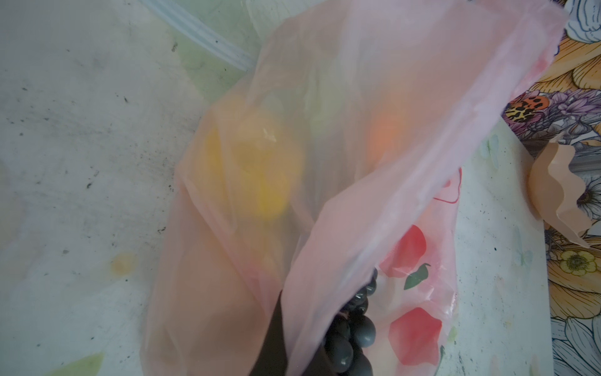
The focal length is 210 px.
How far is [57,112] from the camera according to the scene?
0.403ft

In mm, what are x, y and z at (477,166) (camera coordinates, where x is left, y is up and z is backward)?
(-351, 26, -401)

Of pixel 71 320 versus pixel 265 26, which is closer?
pixel 71 320

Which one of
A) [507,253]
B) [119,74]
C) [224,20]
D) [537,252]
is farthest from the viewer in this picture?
[537,252]

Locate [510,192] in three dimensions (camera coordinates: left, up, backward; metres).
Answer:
(-0.485, -0.023, -0.470)

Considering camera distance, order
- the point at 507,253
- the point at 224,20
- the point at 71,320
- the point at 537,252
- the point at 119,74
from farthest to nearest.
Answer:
the point at 537,252
the point at 507,253
the point at 224,20
the point at 119,74
the point at 71,320

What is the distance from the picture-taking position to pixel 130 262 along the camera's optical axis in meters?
0.13

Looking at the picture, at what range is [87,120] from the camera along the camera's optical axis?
0.13m

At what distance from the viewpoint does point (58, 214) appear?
118mm

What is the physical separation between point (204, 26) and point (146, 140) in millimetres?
101

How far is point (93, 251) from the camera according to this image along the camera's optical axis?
0.12 metres

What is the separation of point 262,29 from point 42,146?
0.18 m

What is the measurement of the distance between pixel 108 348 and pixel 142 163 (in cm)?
10.3

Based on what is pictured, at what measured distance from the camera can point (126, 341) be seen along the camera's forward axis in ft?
0.41

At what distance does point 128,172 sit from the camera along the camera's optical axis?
13.6cm

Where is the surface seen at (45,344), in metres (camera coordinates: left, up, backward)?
(0.129, -0.080, -0.110)

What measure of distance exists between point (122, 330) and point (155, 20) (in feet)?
0.64

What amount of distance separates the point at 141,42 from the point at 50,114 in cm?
7.0

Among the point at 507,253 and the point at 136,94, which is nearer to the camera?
the point at 136,94

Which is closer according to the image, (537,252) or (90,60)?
(90,60)

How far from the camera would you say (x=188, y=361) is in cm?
13.4

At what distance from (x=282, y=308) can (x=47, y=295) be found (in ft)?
0.43

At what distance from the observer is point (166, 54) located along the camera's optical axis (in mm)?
156
